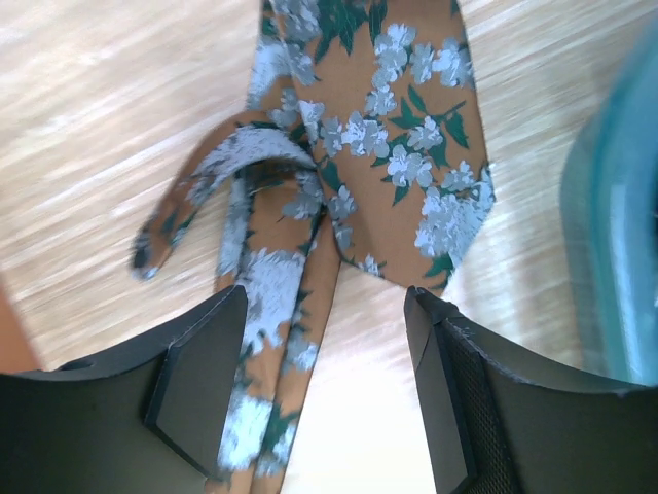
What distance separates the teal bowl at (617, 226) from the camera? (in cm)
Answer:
Approximately 11.2 cm.
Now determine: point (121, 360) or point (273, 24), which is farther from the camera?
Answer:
Point (273, 24).
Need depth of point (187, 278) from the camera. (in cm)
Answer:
Approximately 20.7 cm.
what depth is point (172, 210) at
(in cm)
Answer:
Approximately 17.5 cm.
